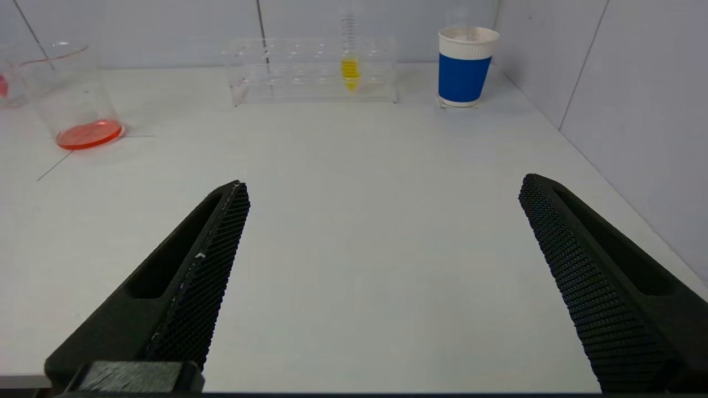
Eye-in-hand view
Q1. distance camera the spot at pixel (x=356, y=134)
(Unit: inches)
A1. About 17.6 in.

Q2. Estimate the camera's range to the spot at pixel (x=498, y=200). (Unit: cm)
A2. About 34.2 cm.

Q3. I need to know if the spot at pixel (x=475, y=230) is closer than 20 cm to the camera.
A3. No.

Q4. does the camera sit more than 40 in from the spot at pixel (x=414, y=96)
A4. No.

